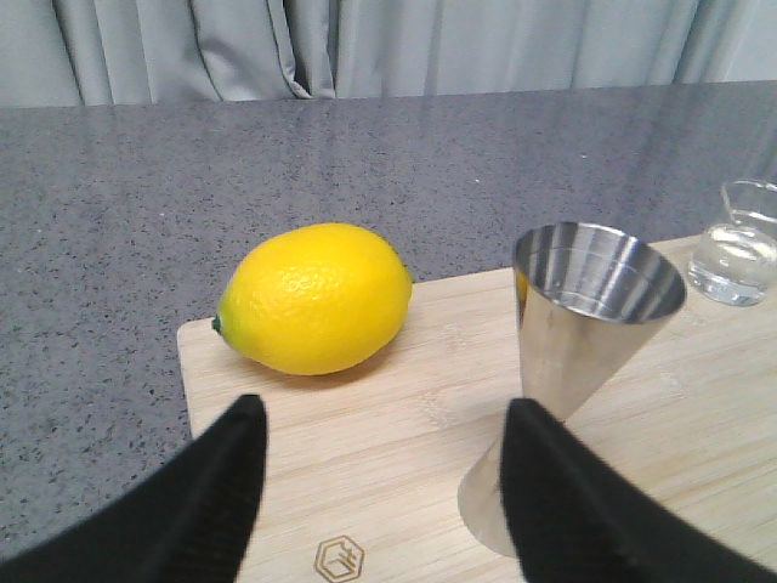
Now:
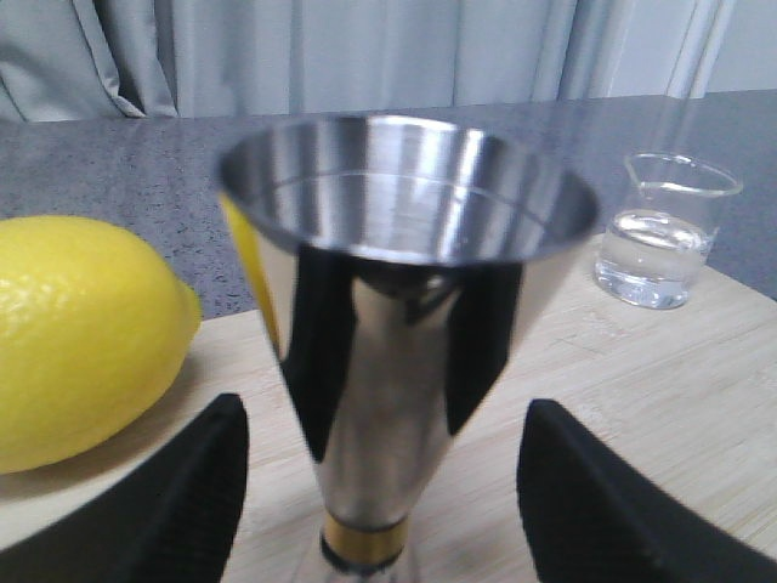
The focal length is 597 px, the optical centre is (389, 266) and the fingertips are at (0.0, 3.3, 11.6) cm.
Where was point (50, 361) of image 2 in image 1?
[352, 316]
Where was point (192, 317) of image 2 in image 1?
[409, 291]
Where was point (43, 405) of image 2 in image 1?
[346, 340]
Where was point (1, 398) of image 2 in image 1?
[328, 335]
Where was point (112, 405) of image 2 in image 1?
[374, 342]
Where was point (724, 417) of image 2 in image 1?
[770, 393]
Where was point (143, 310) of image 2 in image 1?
[394, 288]
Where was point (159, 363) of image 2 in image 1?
[397, 320]
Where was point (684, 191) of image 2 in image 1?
[768, 221]
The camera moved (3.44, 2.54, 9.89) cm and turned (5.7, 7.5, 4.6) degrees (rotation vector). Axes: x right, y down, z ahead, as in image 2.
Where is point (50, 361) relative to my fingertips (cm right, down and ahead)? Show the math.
In image 1: (352, 316)
Lens distortion: small
Without the rotation = (352, 316) rotated by (-5.7, -7.5, -4.6) degrees = (278, 384)
Disparity in x = 278 - 50 = 228 px
Pixels from centre = 278 - 389 = -111 px
Depth = (focal length × move right - pixels from centre × move ahead) / disparity = (597 × 3.44 - (-111) × 9.89) / 228 = (2053.68 - (-1097.79)) / 228 = 3151.47 / 228 = 13.8 cm
Right of the camera = (x - centre x) × depth / focal length = (50 - 389) × 13.8 / 597 = -7.8 cm
Down from the camera = (y - centre y) × depth / focal length = (361 - 266) × 13.8 / 597 = 2.2 cm
Offset = (right, down, depth) - fingertips = (-7.8, 2.2, 13.8) - (0.0, 3.3, 11.6) = (-7.8, -1.1, 2.2) cm
Is that point where the fingertips would close? no
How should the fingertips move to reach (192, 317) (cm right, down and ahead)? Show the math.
In image 1: (409, 291)
Lens distortion: small
Without the rotation = (409, 291) rotated by (-5.7, -7.5, -4.6) degrees = (335, 353)
Disparity in x = 335 - 192 = 143 px
Pixels from centre = 335 - 389 = -54 px
Depth = (focal length × move right - pixels from centre × move ahead) / disparity = (597 × 3.44 - (-54) × 9.89) / 143 = (2053.68 - (-534.06)) / 143 = 2587.74 / 143 = 18.1 cm
Right of the camera = (x - centre x) × depth / focal length = (192 - 389) × 18.1 / 597 = -6.0 cm
Down from the camera = (y - centre y) × depth / focal length = (317 - 266) × 18.1 / 597 = 1.5 cm
Offset = (right, down, depth) - fingertips = (-6.0, 1.5, 18.1) - (0.0, 3.3, 11.6) = (-6.0, -1.8, 6.5) cm
Is that point where the fingertips would close? no
